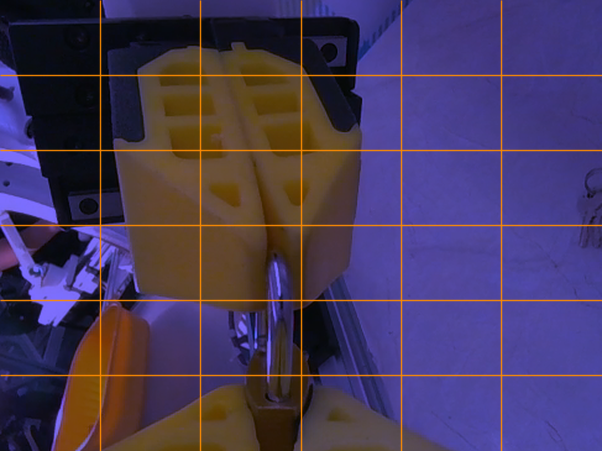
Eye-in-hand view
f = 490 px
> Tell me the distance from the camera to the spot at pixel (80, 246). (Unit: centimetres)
approx. 129.3 centimetres
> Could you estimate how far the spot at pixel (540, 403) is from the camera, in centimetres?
approx. 28.4 centimetres
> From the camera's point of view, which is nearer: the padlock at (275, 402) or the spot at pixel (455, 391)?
the padlock at (275, 402)
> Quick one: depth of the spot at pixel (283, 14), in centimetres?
approx. 64.6 centimetres
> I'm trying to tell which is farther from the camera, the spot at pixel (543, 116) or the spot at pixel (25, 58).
the spot at pixel (543, 116)
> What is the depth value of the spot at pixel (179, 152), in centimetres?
approx. 9.4 centimetres
